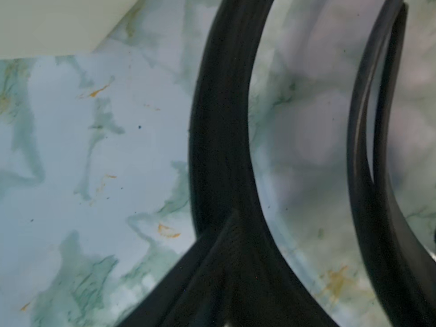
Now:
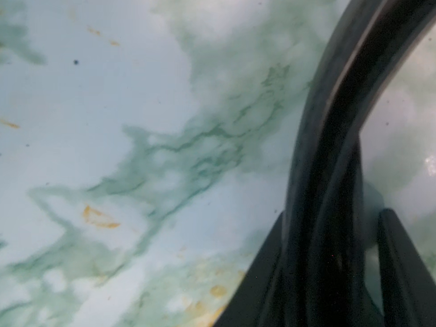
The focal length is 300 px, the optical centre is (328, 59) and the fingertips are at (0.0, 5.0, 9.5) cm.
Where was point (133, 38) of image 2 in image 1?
[167, 102]
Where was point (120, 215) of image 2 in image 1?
[179, 227]
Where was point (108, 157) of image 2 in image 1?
[165, 186]
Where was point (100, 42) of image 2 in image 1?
[150, 110]
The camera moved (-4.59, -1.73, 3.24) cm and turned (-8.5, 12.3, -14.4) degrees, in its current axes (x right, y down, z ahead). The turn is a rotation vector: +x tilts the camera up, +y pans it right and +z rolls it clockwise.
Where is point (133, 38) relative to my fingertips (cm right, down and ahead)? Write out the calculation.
Match in image 1: (167, 102)
Lens distortion: small
Corrected for the turn = (167, 102) rotated by (8.5, -12.3, 14.4) degrees = (71, 4)
Disparity in x = 71 - 133 = -62 px
Pixels from centre = 71 - 328 = -257 px
Depth = (focal length * move right - pixels from centre * move ahead) / disparity = (300 * (-4.59) - (-257) * 3.24) / (-62) = (-1377 - (-832.68)) / (-62) = -544.32 / (-62) = 8.8 cm
Right of the camera = (x - centre x) * depth / focal length = (133 - 328) * 8.8 / 300 = -5.7 cm
Down from the camera = (y - centre y) * depth / focal length = (38 - 59) * 8.8 / 300 = -0.6 cm
Offset = (right, down, depth) - fingertips = (-5.7, -0.6, 8.8) - (0.0, 5.0, 9.5) = (-5.7, -5.6, -0.7) cm
Would closing now pinch that exact spot? no
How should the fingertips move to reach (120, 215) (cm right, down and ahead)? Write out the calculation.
Match in image 1: (179, 227)
Lens distortion: small
Corrected for the turn = (179, 227) rotated by (8.5, -12.3, 14.4) degrees = (64, 141)
Disparity in y = 141 - 215 = -74 px
Pixels from centre = 141 - 59 = 82 px
Depth = (focal length * move down - pixels from centre * move ahead) / disparity = (300 * (-1.73) - 82 * 3.24) / (-74) = (-519 - 265.68) / (-74) = -784.68 / (-74) = 10.6 cm
Right of the camera: about -7.4 cm
Down from the camera: about 5.2 cm
Offset = (right, down, depth) - fingertips = (-7.4, 5.2, 10.6) - (0.0, 5.0, 9.5) = (-7.4, 0.2, 1.1) cm
Would closing now pinch that exact spot? no
